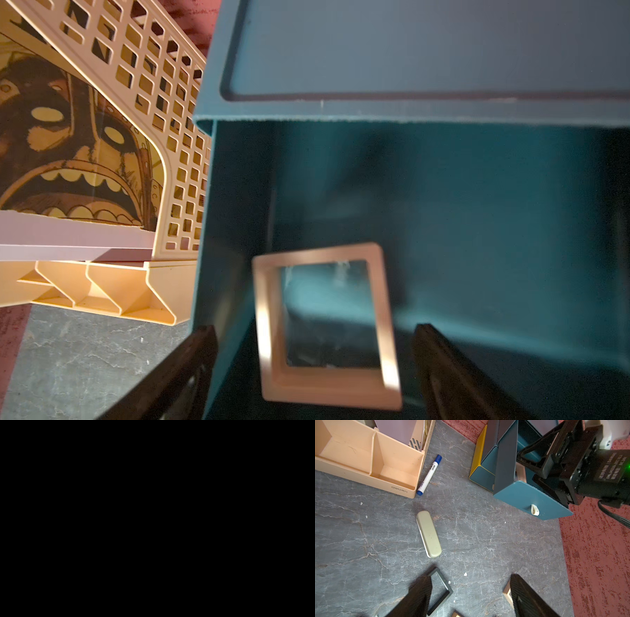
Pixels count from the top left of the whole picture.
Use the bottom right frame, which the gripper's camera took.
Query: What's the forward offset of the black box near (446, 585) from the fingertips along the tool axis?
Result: Roughly 0.104 metres
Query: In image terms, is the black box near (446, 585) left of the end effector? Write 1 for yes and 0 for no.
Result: 1
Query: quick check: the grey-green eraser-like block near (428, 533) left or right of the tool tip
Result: Left
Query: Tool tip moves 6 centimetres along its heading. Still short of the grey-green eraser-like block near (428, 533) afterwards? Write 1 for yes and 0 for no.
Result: 1
